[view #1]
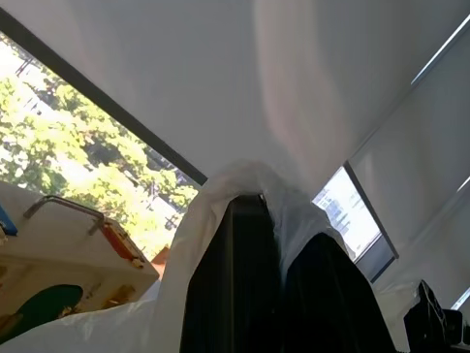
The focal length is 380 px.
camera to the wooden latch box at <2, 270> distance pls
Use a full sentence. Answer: The wooden latch box at <2, 270> lies at roughly 34.8 cm from the camera.
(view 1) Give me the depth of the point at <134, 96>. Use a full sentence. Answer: The point at <134, 96> sits 85.6 cm from the camera.
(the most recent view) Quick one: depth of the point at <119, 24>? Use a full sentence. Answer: The z-distance from the camera to the point at <119, 24> is 75.7 cm.
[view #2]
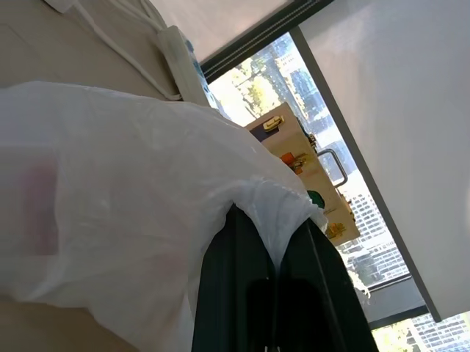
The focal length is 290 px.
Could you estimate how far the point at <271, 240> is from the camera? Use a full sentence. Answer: The z-distance from the camera to the point at <271, 240> is 7.0 cm.
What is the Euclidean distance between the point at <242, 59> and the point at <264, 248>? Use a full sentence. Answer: Going straight from the point at <242, 59> to the point at <264, 248> covers 75.3 cm.
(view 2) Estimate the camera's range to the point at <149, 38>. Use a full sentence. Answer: The point at <149, 38> is at a depth of 44.4 cm.
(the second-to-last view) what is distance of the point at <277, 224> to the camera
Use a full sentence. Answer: The camera sees the point at <277, 224> at a depth of 7.6 cm.
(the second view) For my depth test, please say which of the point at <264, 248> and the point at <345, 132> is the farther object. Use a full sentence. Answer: Of the point at <264, 248> and the point at <345, 132>, the camera is farther from the point at <345, 132>.
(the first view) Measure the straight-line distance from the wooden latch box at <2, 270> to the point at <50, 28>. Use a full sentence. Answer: The direct distance between the wooden latch box at <2, 270> and the point at <50, 28> works out to 51.7 cm.
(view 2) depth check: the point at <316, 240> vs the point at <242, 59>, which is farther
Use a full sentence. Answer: Between the point at <316, 240> and the point at <242, 59>, the greater distance from the camera belongs to the point at <242, 59>.
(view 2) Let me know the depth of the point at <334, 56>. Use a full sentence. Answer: Looking through the camera, the point at <334, 56> is about 76.8 cm away.
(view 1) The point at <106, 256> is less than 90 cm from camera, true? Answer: Yes.
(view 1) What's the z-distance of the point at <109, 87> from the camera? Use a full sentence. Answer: The camera sees the point at <109, 87> at a depth of 81.7 cm.
